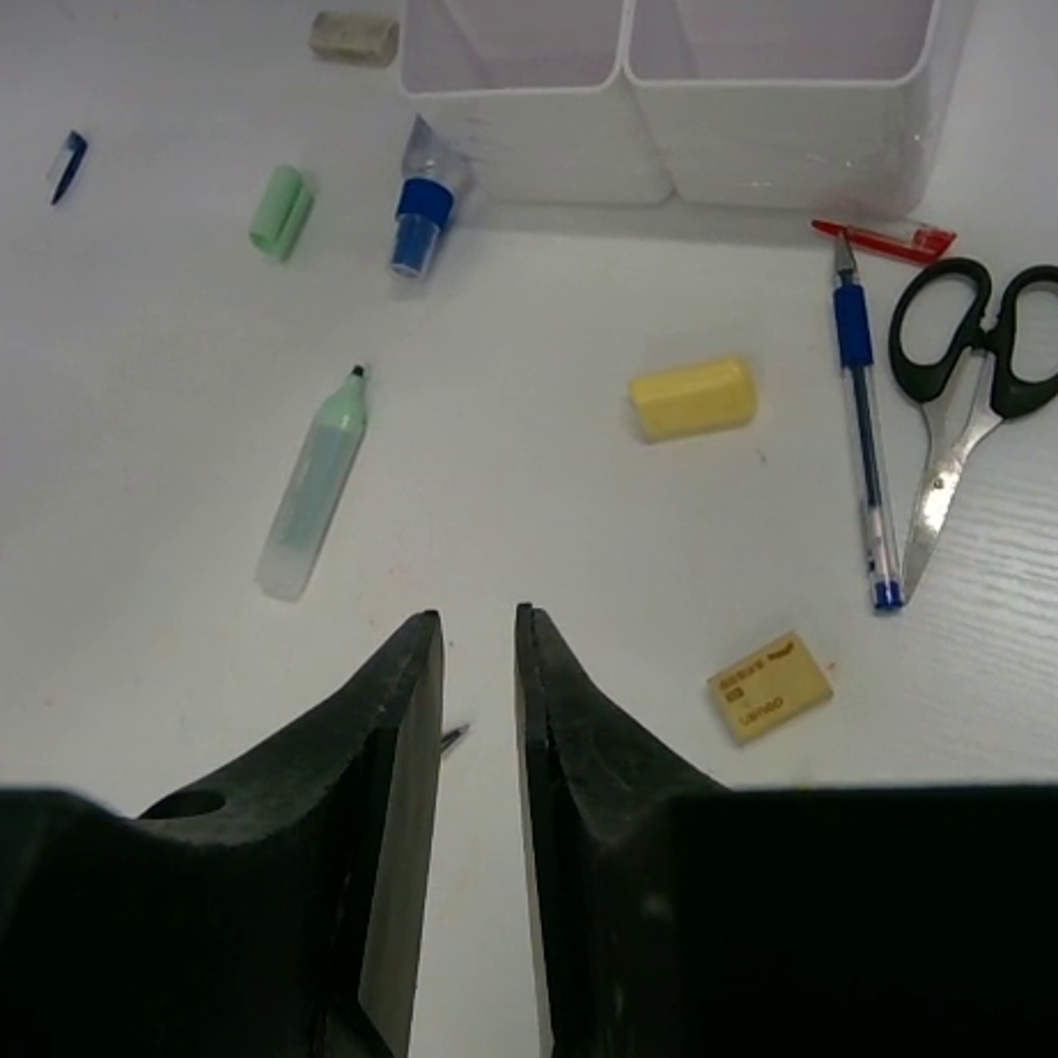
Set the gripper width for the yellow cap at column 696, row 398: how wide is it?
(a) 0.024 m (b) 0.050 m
(a) 0.024 m

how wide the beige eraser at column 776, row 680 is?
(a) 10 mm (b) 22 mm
(b) 22 mm

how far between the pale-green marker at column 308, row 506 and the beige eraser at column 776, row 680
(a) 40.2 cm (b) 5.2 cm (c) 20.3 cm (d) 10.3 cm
(c) 20.3 cm

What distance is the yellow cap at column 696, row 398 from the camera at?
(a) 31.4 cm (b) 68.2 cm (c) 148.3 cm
(a) 31.4 cm

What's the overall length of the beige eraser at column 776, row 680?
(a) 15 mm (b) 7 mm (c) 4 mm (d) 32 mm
(d) 32 mm

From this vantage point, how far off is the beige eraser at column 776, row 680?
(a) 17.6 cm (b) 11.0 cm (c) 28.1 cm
(c) 28.1 cm

